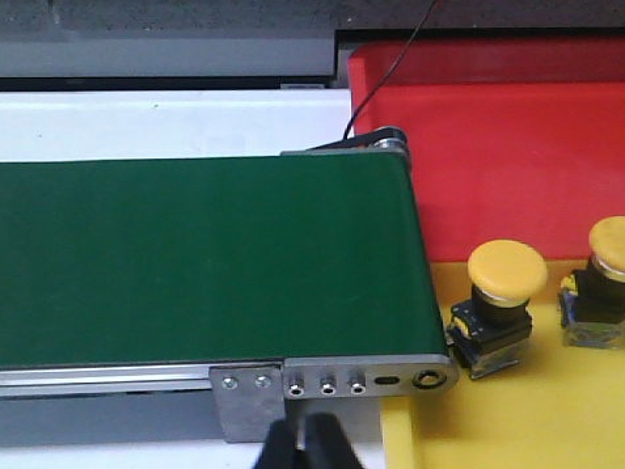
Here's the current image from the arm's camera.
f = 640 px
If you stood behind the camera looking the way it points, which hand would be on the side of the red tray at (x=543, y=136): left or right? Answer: right
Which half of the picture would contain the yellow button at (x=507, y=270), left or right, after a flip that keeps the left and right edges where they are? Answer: right
